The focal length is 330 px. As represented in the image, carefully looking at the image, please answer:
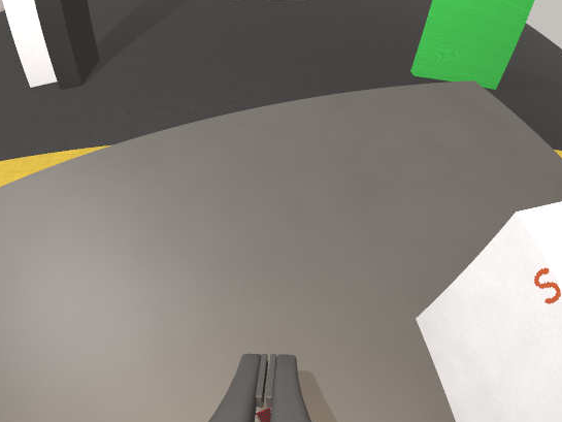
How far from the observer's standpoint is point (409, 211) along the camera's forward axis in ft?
0.549

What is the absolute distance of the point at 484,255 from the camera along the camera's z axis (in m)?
0.086

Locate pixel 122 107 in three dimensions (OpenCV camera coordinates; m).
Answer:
(-0.673, -0.438, 1.265)

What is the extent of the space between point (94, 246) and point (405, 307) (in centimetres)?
14.5

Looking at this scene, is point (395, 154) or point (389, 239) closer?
point (389, 239)

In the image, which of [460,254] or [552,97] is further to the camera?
[552,97]

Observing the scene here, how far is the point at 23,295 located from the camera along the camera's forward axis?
12.1cm

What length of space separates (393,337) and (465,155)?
0.145 metres

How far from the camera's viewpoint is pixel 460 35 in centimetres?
140.7

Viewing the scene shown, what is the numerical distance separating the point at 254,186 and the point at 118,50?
1.997m

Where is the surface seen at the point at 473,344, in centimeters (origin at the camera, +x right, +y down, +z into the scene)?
(6.4, 4.4, 9.2)

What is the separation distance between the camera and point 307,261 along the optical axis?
0.145m

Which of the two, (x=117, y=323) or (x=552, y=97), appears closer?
(x=117, y=323)

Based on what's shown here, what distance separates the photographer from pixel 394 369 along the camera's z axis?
4.52 inches

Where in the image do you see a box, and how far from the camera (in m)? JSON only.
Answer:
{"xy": [536, 344], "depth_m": 0.065}

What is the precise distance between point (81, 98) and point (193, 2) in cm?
148.9

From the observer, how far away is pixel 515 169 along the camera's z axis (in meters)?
0.201

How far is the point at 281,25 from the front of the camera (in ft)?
6.350
